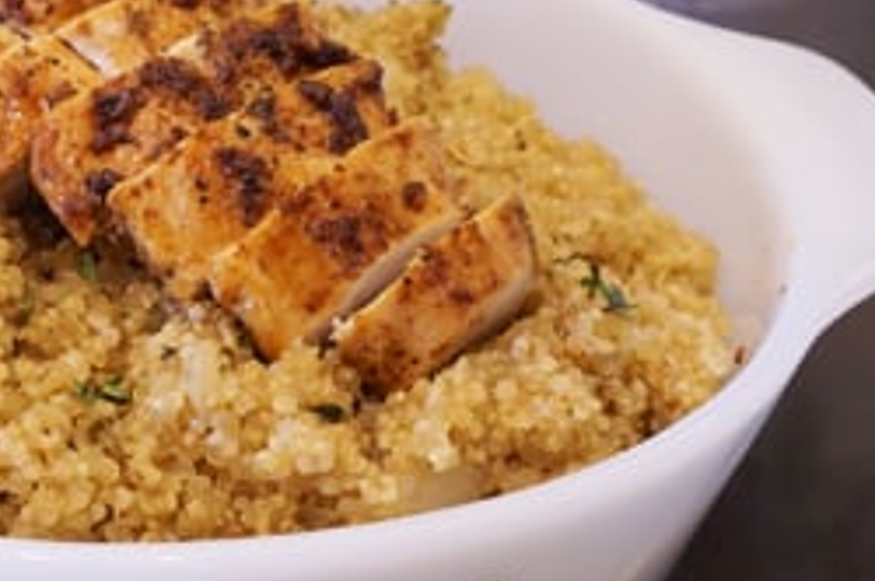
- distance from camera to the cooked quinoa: 0.509 m.
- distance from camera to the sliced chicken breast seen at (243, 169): 0.497 m.
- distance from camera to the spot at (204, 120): 0.511 m.
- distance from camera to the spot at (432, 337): 0.494 m.
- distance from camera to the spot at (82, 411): 0.490 m.
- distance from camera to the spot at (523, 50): 0.621 m.
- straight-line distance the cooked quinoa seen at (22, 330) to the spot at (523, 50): 0.160 m.
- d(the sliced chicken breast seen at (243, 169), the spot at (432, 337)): 0.041 m.
